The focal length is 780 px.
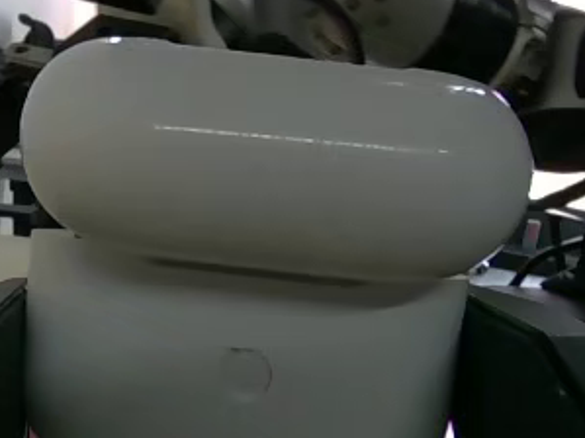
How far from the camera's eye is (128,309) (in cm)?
8.3

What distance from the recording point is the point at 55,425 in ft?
0.277

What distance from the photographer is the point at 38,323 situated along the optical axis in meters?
0.085

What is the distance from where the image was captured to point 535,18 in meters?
0.377

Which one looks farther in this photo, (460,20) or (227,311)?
(460,20)

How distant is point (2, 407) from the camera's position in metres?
0.077

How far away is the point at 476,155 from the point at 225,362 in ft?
0.111

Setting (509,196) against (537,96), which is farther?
(537,96)

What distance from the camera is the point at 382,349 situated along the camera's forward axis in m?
0.085

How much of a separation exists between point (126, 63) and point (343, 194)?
2.7cm

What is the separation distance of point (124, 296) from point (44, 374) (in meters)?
0.013

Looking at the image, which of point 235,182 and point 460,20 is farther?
point 460,20

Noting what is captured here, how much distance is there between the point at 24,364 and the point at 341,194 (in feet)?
0.135

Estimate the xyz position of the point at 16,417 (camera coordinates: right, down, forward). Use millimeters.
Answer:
(-31, 22, 82)

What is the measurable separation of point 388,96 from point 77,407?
4.8 cm

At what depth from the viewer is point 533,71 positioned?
1.242ft

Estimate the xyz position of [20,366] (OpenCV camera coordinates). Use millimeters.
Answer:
(-31, 17, 84)

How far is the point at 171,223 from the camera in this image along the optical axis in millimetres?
78

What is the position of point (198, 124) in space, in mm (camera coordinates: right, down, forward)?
(-10, -9, 78)

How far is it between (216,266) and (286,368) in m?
0.013

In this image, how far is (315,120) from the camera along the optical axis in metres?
0.079
